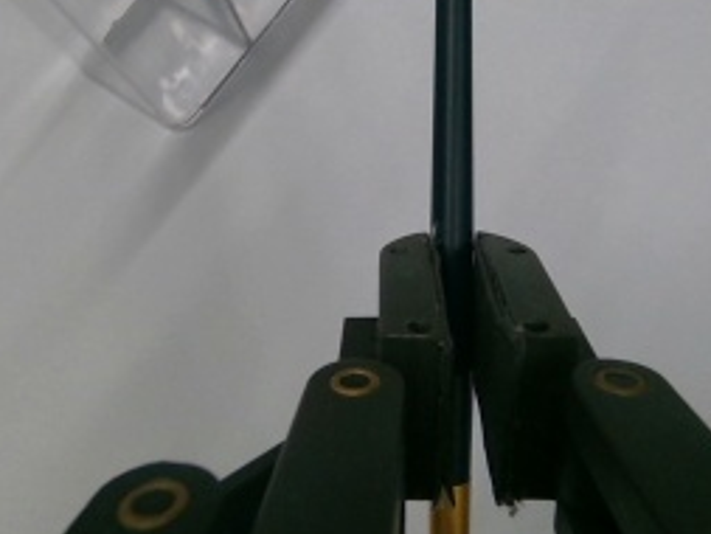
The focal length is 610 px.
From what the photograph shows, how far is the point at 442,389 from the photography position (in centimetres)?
7.6

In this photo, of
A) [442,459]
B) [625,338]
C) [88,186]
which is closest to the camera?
[442,459]

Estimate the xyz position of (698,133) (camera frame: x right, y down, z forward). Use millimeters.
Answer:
(117, -45, 199)

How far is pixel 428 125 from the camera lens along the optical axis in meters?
0.215

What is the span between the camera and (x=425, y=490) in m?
0.078

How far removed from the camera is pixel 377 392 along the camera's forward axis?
0.069m

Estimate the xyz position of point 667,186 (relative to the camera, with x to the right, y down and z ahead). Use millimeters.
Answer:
(104, -27, 195)

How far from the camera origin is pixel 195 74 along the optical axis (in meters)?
0.216

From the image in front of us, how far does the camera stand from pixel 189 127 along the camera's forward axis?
230 millimetres

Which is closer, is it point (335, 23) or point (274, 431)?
point (274, 431)

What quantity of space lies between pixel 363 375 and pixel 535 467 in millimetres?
27

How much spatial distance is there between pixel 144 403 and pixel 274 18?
0.149 metres

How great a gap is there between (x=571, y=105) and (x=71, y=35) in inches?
6.83

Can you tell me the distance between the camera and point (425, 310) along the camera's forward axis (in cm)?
8.0

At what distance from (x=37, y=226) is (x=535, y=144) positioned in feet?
0.594

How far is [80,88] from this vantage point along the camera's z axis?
0.797 feet

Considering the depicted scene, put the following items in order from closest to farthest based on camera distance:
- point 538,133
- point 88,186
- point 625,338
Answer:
point 625,338, point 538,133, point 88,186

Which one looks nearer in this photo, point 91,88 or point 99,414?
point 99,414

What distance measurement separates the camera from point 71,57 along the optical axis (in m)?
0.246

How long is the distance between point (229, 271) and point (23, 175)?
92 millimetres

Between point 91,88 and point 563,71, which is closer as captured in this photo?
point 563,71

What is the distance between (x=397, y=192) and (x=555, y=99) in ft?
0.214

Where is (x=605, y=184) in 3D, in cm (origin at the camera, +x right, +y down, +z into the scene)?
(8.4, -2.8, 19.9)
